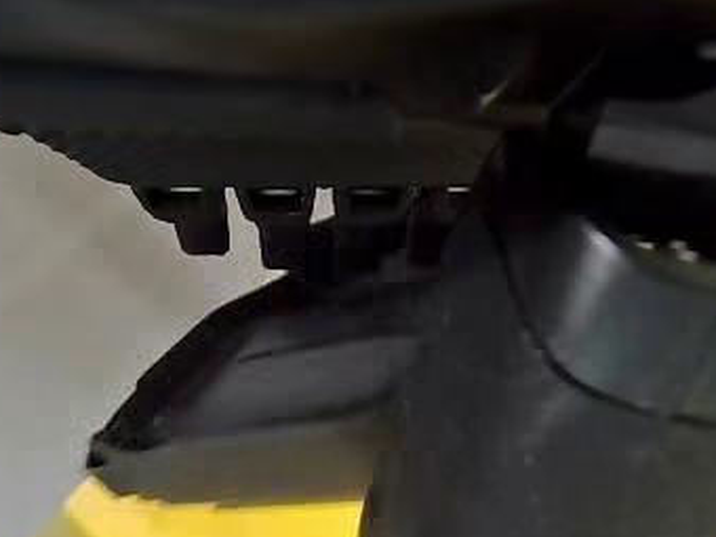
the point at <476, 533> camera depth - 6.8 centimeters.
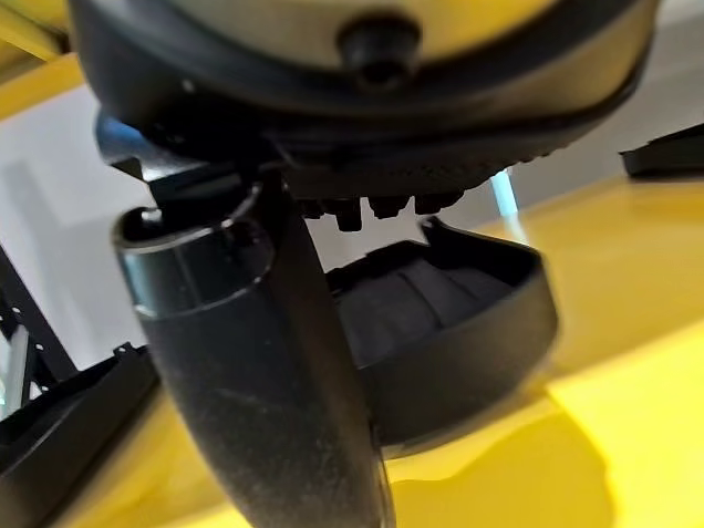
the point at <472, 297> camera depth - 17.9 centimeters.
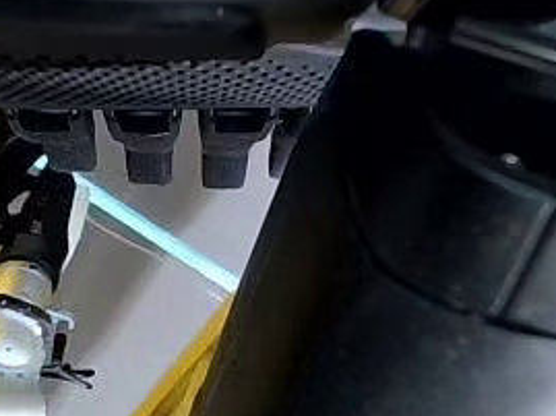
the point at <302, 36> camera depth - 6.2 centimeters.
